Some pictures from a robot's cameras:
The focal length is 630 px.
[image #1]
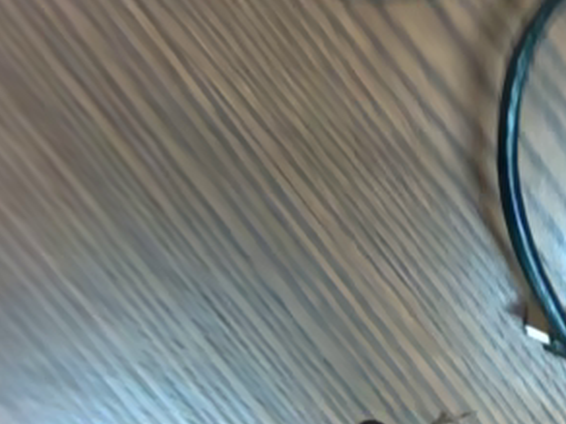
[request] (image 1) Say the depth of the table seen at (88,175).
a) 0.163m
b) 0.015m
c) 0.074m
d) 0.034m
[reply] a
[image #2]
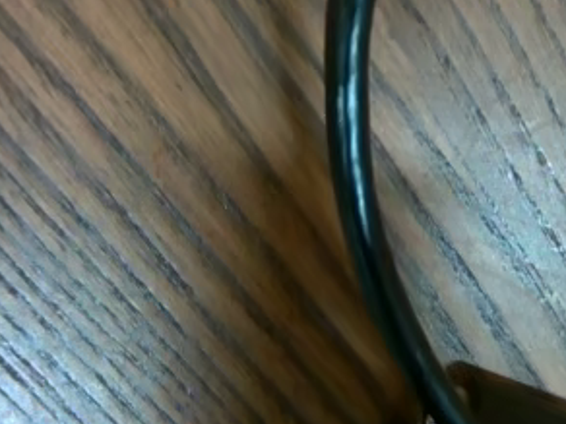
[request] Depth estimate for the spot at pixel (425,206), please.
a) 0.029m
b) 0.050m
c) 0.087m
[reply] c
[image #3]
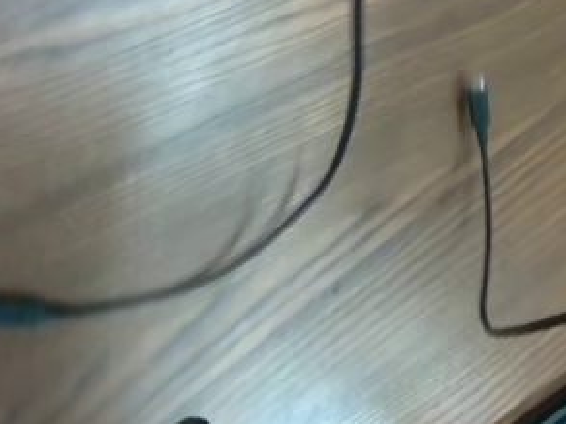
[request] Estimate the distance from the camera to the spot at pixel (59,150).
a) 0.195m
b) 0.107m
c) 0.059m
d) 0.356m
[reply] d
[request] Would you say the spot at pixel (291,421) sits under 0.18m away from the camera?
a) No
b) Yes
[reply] a
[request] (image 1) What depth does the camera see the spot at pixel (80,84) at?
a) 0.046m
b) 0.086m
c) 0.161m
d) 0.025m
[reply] c
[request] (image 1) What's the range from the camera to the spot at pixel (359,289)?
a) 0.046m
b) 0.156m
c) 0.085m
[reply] b
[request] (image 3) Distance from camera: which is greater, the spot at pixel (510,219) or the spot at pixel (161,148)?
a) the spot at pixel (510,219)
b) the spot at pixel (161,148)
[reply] a
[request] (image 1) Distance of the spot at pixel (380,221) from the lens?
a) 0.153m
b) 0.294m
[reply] a
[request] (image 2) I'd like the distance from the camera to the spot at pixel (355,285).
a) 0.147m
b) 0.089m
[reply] b
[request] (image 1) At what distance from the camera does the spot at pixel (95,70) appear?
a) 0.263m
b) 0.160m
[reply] b
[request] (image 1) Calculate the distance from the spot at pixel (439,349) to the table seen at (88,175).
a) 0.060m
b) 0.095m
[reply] b
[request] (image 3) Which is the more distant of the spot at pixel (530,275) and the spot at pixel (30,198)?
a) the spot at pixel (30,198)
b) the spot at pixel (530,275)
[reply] b
